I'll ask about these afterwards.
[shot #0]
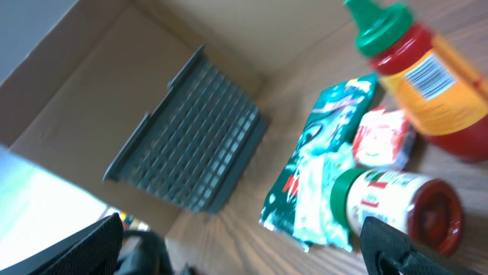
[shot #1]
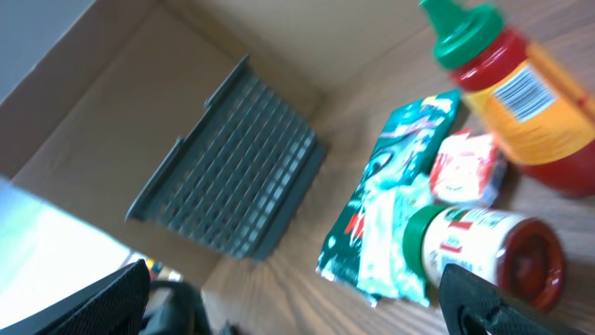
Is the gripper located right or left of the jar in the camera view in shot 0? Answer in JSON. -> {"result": "left"}
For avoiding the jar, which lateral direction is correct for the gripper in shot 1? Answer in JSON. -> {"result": "left"}
